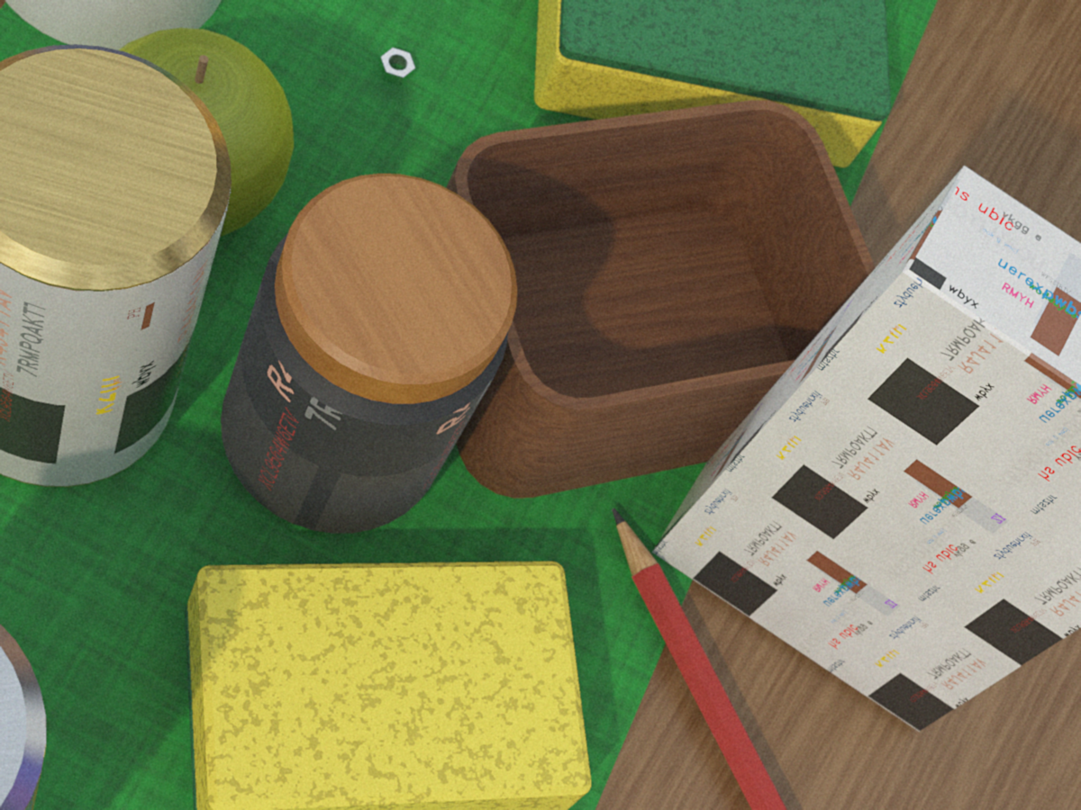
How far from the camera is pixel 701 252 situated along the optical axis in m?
0.639

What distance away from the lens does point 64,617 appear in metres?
0.534

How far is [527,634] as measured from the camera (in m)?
0.535

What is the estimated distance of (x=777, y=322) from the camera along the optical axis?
0.633m

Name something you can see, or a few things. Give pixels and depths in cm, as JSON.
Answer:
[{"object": "bin", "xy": [651, 285], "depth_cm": 62.9}, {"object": "jar", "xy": [367, 352], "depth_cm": 48.1}]

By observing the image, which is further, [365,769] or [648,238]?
[648,238]

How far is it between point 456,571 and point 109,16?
0.202 m

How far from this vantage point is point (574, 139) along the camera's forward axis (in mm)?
575

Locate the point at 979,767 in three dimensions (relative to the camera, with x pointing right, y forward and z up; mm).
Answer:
(131, 594, -108)

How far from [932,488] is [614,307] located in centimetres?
15.4

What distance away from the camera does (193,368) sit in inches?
22.68

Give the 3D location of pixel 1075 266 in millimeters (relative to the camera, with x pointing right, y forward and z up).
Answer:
(122, 455, 32)

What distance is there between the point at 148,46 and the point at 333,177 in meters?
0.081

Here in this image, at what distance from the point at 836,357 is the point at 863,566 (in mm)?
84

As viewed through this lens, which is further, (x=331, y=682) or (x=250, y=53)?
(x=250, y=53)

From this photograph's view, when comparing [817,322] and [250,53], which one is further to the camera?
[817,322]

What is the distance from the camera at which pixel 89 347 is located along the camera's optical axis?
47.2 cm

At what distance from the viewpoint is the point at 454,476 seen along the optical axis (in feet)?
1.917
